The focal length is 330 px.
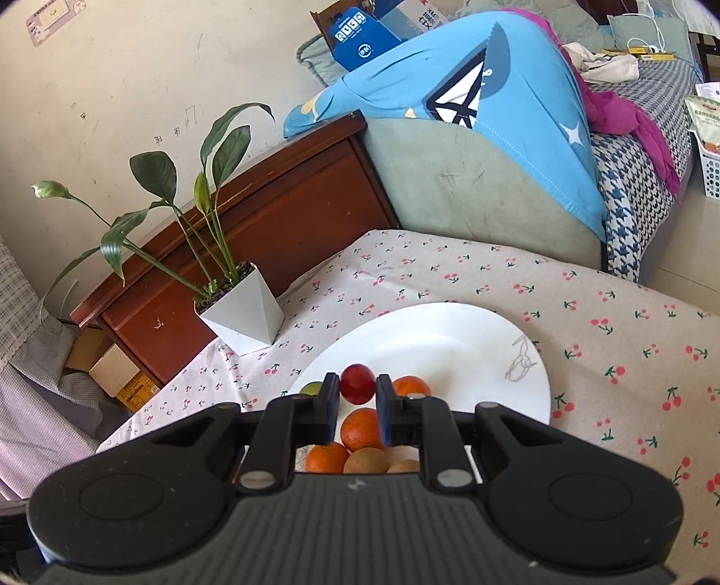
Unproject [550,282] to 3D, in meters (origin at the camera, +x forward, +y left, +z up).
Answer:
(0.243, -0.161, 0.017)

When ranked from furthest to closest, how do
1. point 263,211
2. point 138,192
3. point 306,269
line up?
point 138,192
point 306,269
point 263,211

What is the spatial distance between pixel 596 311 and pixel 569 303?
0.023 meters

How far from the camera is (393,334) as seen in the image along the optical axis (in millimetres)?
282

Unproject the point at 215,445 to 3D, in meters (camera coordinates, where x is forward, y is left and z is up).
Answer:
(0.067, 0.032, -0.033)

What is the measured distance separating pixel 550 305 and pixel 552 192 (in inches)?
4.47

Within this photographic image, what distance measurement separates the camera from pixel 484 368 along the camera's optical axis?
0.695 feet

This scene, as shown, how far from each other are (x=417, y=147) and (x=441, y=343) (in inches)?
10.28

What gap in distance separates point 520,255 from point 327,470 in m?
0.245

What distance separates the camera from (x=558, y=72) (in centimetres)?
19.2

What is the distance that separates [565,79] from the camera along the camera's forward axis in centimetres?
19.5

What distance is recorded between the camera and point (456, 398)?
208mm

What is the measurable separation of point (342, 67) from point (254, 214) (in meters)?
0.400

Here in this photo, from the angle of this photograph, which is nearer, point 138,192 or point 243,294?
point 243,294

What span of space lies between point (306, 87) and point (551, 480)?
0.933 metres

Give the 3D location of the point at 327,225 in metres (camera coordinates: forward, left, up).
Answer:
(0.479, 0.040, 0.112)

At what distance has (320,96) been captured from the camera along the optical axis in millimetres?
495

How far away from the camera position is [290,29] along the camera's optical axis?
2.175 ft

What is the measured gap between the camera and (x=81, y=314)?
0.334 m

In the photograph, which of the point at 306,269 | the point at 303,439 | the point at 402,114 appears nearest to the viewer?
the point at 303,439

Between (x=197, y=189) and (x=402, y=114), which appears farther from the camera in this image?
(x=402, y=114)

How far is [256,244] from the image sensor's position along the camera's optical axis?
44.0cm

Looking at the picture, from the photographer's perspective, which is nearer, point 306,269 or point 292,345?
point 292,345
